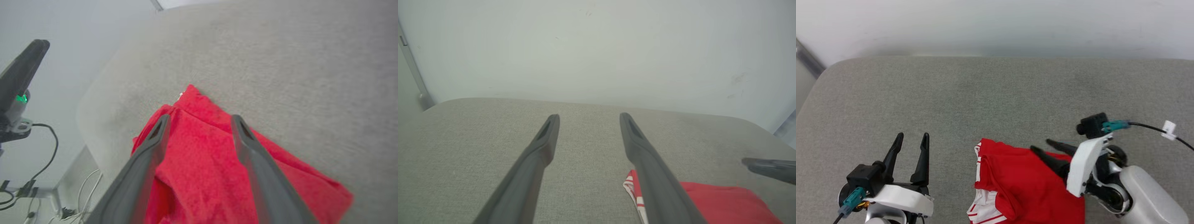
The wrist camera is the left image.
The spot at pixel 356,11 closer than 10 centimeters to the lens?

No.

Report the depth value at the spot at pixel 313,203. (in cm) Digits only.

11.9

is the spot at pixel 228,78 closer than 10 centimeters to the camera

No.

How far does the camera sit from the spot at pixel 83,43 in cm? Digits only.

71.0

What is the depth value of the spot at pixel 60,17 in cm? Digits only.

62.6

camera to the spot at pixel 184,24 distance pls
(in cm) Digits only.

37.8

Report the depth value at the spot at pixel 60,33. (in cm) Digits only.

64.7

